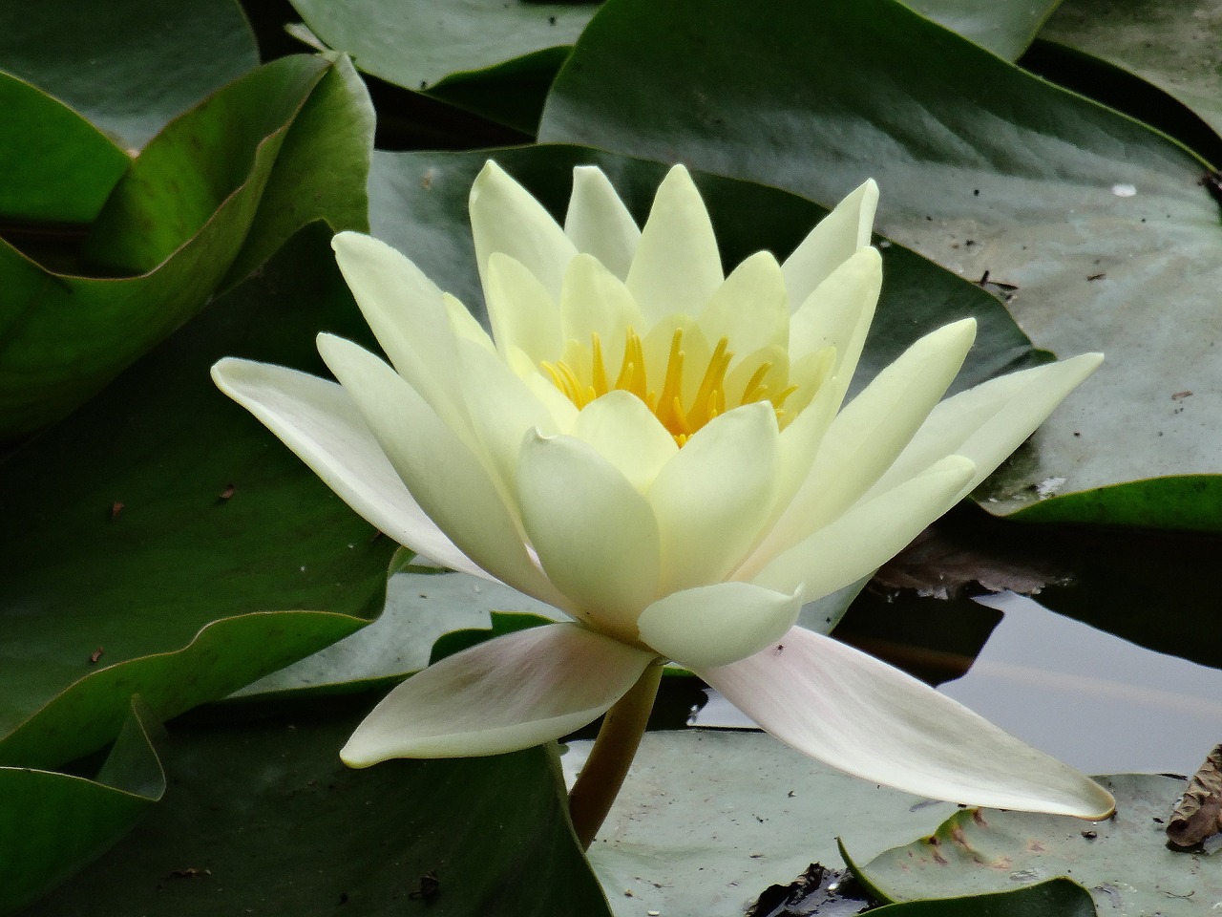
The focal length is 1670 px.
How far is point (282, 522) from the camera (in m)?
0.26
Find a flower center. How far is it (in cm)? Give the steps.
Pixel: (673, 389)
Edges: (541, 365), (789, 396)
Apparent size = √((789 − 541)² + (396 − 365)²) = 250 px
Actual size ≈ 3.2 cm
Distance from the camera = focal length × actual size / apparent size = 1670 × 3.2 / 250 = 21.4 cm
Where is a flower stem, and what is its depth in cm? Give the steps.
Pixel: (612, 756)
Edges: (579, 839), (654, 663)
Apparent size = √((654 − 579)² + (839 − 663)²) = 191 px
Actual size ≈ 2.5 cm
Distance from the camera = focal length × actual size / apparent size = 1670 × 2.5 / 191 = 21.9 cm
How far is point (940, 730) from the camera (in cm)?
20.9
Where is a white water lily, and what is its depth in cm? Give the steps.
Pixel: (660, 475)
Edges: (221, 365), (1106, 793)
Apparent size = √((1106 − 221)² + (793 − 365)²) = 983 px
Actual size ≈ 12.2 cm
Distance from the camera = focal length × actual size / apparent size = 1670 × 12.2 / 983 = 20.7 cm
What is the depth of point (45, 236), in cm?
32.2
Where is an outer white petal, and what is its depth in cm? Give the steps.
Pixel: (895, 730)
Edges: (698, 671), (1108, 811)
Apparent size = √((1108 − 698)² + (811 − 671)²) = 433 px
Actual size ≈ 5.4 cm
Distance from the camera = focal length × actual size / apparent size = 1670 × 5.4 / 433 = 20.8 cm
